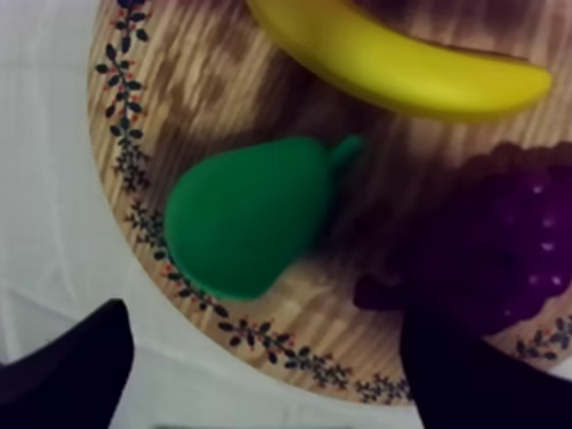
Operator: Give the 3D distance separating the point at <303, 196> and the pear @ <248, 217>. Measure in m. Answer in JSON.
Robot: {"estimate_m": 0.023}
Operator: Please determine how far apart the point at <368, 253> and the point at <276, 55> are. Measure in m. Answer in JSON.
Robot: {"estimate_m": 0.103}
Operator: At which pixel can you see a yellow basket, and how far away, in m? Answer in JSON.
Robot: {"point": null, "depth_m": null}
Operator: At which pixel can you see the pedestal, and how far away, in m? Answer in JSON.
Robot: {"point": null, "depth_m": null}
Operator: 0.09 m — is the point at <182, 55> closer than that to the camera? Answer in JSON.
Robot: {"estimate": false}
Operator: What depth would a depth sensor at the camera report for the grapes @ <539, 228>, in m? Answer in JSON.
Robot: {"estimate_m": 0.145}
